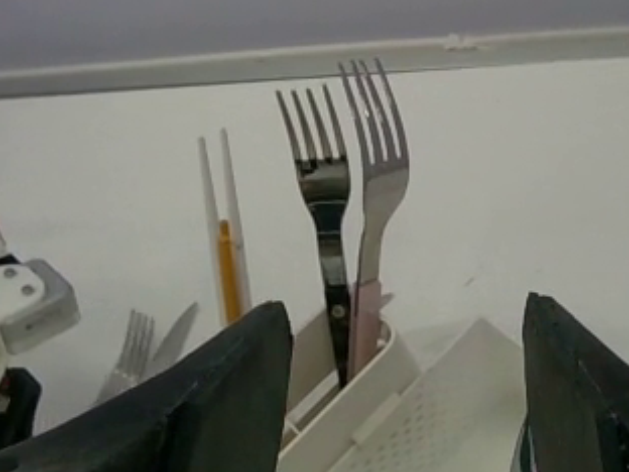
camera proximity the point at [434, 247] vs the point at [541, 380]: the point at [541, 380]
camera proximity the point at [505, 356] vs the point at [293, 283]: the point at [505, 356]
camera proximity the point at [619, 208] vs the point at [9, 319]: the point at [9, 319]
